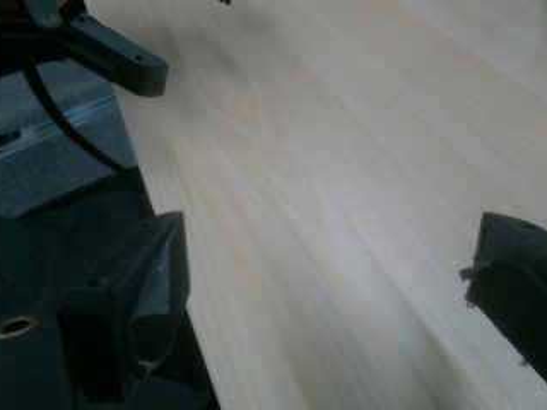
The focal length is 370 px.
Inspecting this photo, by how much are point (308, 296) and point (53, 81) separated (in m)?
1.529

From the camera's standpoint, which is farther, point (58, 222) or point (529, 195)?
point (58, 222)

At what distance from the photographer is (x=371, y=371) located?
122 mm

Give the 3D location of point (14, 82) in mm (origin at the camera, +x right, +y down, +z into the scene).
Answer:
(-975, -462, 1448)

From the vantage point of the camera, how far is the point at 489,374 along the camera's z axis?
4.52 inches

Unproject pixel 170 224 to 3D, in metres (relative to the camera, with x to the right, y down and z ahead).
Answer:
(-0.024, 0.005, 0.090)

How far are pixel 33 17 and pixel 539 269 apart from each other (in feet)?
0.621

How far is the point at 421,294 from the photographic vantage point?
0.133 meters

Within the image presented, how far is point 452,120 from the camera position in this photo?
17.7 cm

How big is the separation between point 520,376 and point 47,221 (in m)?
0.345

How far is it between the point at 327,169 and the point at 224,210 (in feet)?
0.168

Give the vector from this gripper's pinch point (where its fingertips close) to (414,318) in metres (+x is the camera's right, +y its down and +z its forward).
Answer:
(0.035, 0.032, 0.017)

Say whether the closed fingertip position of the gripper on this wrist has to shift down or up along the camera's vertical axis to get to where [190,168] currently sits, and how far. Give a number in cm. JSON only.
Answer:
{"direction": "up", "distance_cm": 2.7}

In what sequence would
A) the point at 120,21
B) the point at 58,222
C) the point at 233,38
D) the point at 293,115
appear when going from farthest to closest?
the point at 58,222, the point at 120,21, the point at 233,38, the point at 293,115

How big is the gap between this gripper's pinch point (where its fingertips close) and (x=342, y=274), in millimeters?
38

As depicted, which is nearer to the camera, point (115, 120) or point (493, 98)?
point (493, 98)

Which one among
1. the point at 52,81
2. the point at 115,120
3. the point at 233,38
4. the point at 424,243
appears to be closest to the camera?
the point at 424,243

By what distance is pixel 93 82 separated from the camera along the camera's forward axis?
4.318 ft

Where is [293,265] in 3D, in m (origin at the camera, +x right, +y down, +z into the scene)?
(0.008, 0.024, 0.149)

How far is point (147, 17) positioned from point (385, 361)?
11.11 inches

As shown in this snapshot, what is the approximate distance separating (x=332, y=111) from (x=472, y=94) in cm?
7.2

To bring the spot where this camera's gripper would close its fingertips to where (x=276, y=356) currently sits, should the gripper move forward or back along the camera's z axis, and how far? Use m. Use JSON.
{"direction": "forward", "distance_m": 0.019}

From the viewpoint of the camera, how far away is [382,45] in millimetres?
220

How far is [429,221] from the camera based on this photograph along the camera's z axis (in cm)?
14.9

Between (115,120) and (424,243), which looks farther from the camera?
(115,120)

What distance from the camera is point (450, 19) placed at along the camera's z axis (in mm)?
224

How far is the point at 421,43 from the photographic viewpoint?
0.704 ft
